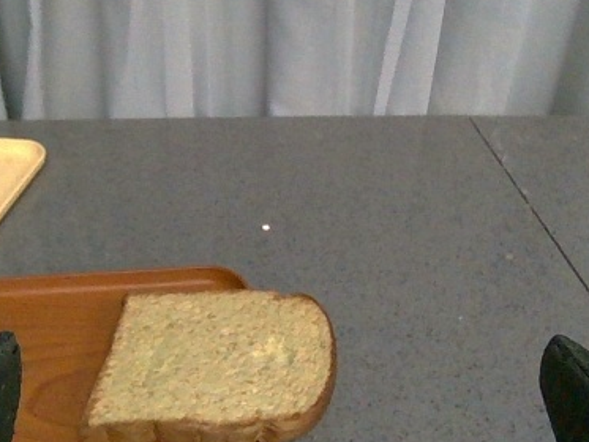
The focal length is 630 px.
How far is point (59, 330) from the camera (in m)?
0.436
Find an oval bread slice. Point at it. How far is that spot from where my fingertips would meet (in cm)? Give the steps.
Where the fingertips would meet: pixel (278, 352), depth ≈ 10.0 cm
Oval bread slice: pixel (209, 370), depth ≈ 36.8 cm
Forward = object depth - fingertip depth = 36.8 - 10.0 = 26.8 cm
Right of the fingertips ≈ -2.0 cm
Down from the fingertips ≈ 7.1 cm
Total distance = √(forward² + right² + down²) = √(26.8² + (-2.0)² + 7.1²) = 27.8 cm
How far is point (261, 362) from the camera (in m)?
0.368
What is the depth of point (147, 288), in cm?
47.0
